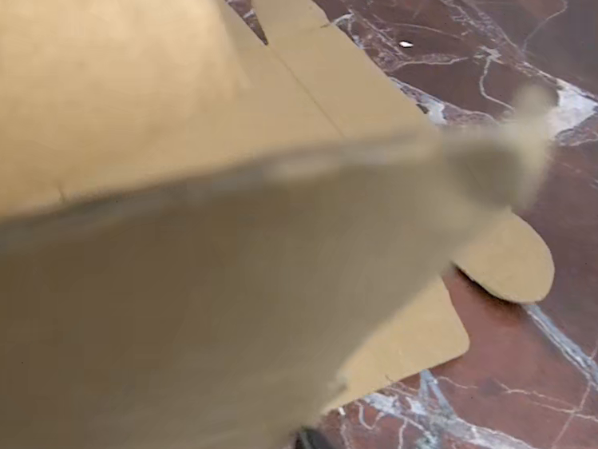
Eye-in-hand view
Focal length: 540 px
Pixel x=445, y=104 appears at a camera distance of 34.8 centimeters.
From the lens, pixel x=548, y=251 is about 28.8 centimeters away.
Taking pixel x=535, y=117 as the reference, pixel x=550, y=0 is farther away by 9.3 centimeters.
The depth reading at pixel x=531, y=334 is 25.9 centimeters.
